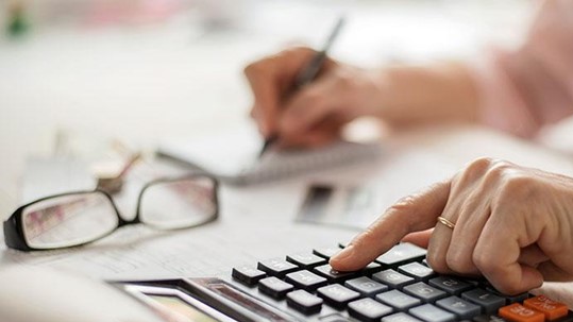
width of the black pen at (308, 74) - 1 cm.
